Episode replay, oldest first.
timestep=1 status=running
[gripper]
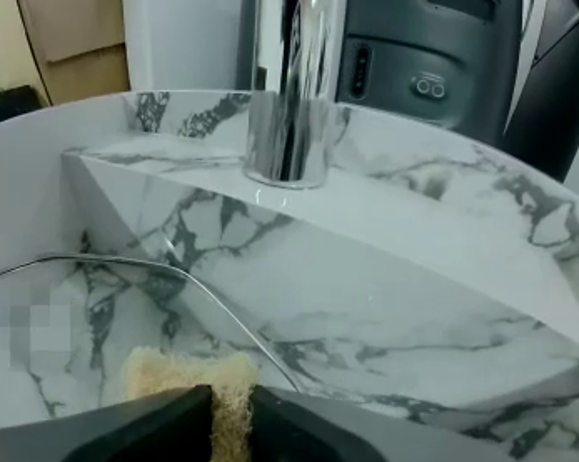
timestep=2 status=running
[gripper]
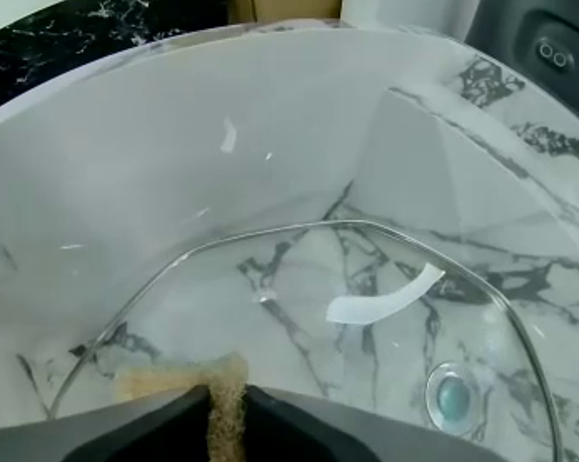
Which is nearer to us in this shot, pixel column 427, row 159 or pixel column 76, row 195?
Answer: pixel column 76, row 195
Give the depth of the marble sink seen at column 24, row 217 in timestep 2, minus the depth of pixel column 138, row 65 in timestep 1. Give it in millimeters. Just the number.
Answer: -398
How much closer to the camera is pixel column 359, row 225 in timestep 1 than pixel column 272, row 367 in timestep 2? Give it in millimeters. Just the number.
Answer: 52
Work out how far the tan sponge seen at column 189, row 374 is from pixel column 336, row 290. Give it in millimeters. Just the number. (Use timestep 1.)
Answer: 77
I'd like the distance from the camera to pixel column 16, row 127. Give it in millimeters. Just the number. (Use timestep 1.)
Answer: 120
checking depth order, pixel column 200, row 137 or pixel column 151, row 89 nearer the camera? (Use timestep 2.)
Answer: pixel column 151, row 89
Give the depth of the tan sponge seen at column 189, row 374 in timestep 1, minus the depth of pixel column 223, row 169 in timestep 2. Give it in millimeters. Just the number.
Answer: -36
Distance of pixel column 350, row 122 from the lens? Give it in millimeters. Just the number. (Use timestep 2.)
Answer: 176
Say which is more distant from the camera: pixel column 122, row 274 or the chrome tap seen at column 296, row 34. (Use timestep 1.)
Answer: pixel column 122, row 274
